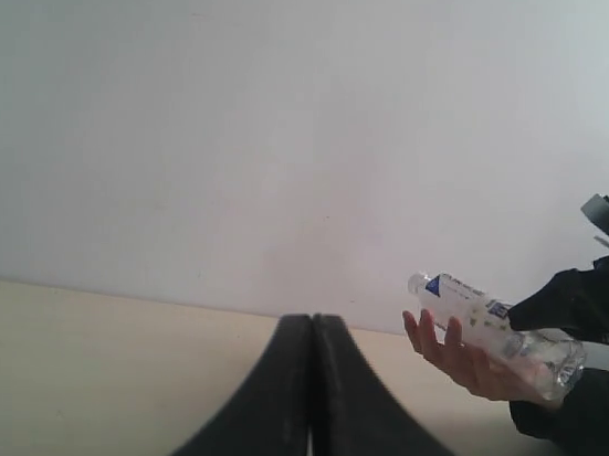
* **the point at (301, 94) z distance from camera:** 693mm
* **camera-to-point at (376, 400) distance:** 84mm
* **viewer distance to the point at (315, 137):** 721mm
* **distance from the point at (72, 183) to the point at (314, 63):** 326mm
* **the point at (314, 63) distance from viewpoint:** 686mm
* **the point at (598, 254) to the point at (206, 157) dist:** 762mm
